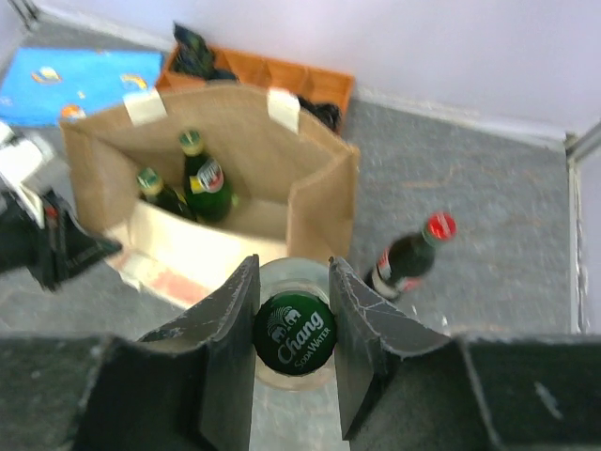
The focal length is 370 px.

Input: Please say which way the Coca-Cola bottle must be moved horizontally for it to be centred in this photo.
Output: left
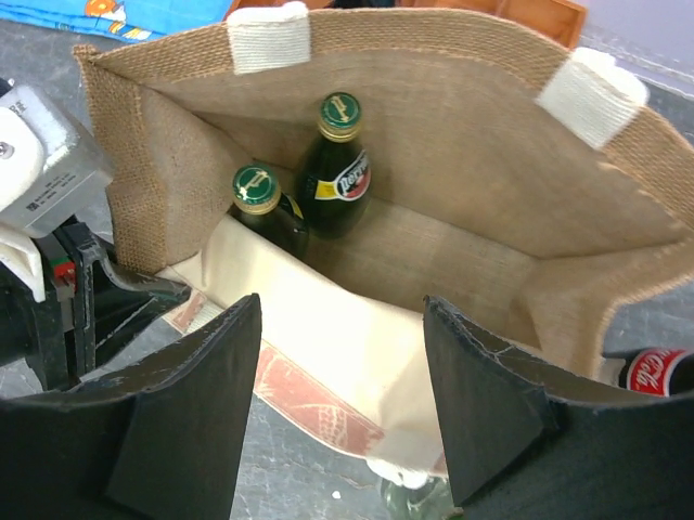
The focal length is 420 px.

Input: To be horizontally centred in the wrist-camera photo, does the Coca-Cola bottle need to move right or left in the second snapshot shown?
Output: left
